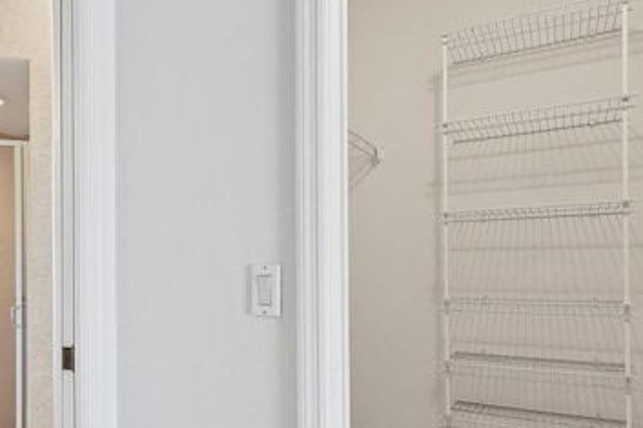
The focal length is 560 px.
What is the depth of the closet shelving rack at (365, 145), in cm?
279.3
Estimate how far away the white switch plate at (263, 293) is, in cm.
124.0
